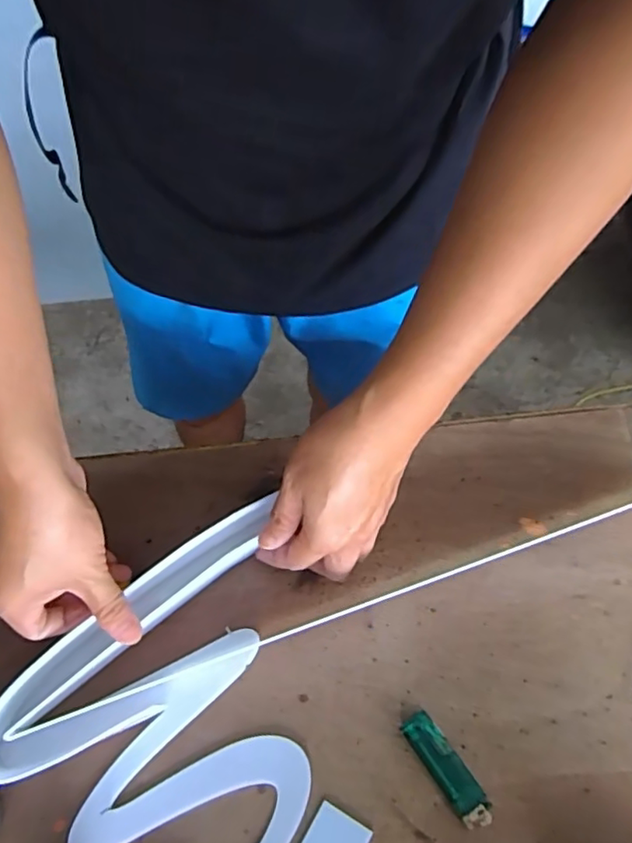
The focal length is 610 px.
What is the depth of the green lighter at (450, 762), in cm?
42.7
